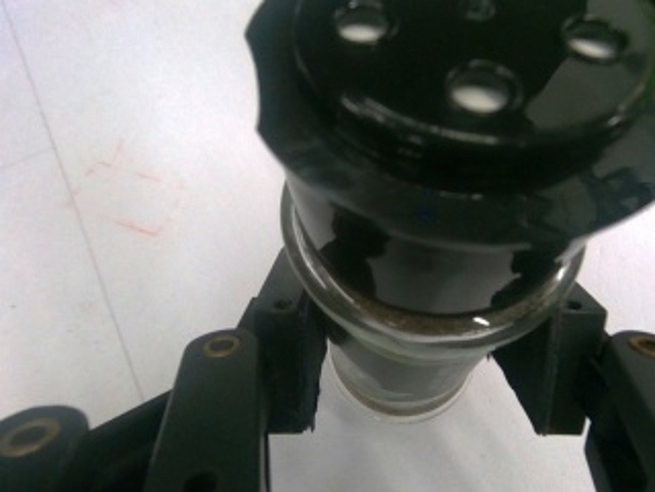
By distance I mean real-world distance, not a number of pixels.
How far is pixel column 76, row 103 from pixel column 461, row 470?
around 21.7 centimetres
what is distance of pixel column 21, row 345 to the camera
around 16.3 centimetres
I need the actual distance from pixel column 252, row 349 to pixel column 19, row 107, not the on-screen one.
around 20.5 centimetres
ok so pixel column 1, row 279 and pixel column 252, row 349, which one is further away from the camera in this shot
pixel column 1, row 279
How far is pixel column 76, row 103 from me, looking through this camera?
around 21.0 centimetres
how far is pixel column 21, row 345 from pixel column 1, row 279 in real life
around 2.9 centimetres
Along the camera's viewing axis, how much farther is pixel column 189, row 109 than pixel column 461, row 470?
around 7.2 centimetres
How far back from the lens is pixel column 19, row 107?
around 21.1 centimetres
